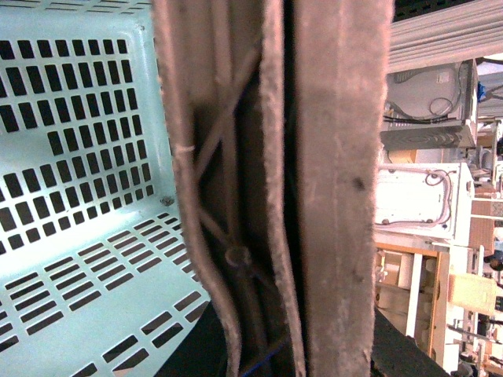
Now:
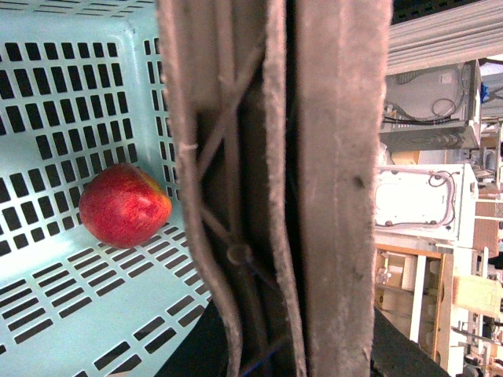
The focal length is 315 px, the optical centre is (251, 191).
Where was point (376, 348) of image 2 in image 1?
on the gripper
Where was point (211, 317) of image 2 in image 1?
on the gripper
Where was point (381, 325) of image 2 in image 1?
on the gripper
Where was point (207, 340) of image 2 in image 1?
on the gripper
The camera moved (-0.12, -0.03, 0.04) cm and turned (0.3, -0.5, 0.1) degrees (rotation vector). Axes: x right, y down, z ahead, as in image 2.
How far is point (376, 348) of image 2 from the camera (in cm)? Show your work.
Match in image 1: it moves with the camera, so can't triangulate
Estimated depth: about 6.0 cm
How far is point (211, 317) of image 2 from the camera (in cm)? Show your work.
Match in image 1: it moves with the camera, so can't triangulate
Estimated depth: about 6.7 cm
